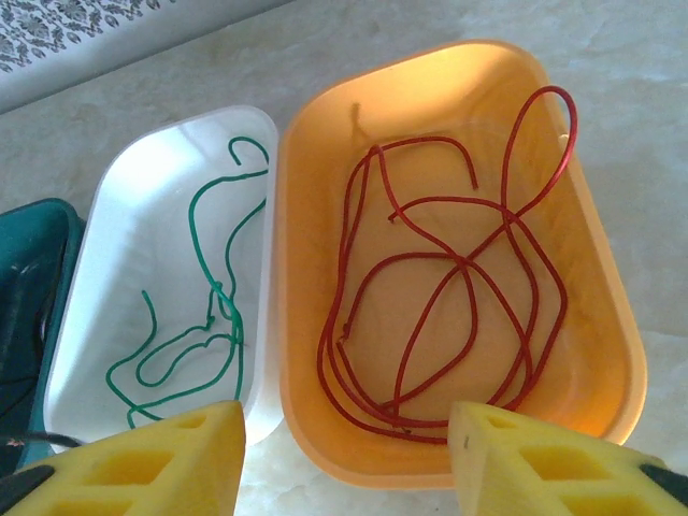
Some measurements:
Range to point <167, 346>?
A) 68.6 centimetres
B) 32.8 centimetres
C) 143.4 centimetres
Answer: B)
Under 10 centimetres from the camera, point <549, 102>?
A) Yes
B) No
Answer: B)
How much distance separates the camera from point <278, 323>?
A) 14.3 centimetres
B) 9.0 centimetres
C) 22.9 centimetres
Answer: C)
Which of the two, point <276, 134> or point <585, 450>, is further from the camera?
A) point <276, 134>
B) point <585, 450>
Answer: A)
How far does point <167, 346> sit from point <549, 102>?
A) 140.9 centimetres
B) 30.7 centimetres
C) 14.3 centimetres
D) 65.8 centimetres
Answer: B)
How far away from the viewer does point <355, 76> sit?
A) 15.1 centimetres
B) 27.9 centimetres
Answer: B)
Using depth, how far is point <469, 352> from point <585, 450>?
A) 18.5 centimetres
B) 26.7 centimetres
Answer: A)
Point <469, 352>: less than 30 centimetres from camera?
A) No
B) Yes
Answer: B)
